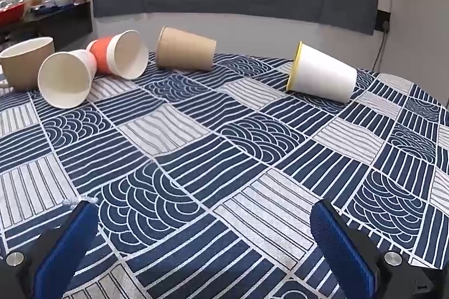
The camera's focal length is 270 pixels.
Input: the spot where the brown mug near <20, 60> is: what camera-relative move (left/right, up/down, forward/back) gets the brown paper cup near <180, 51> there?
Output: 244 millimetres to the left, 15 millimetres down, 68 millimetres back
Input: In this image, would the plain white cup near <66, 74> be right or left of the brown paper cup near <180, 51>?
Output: left
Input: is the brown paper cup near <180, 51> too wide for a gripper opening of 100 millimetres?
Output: no
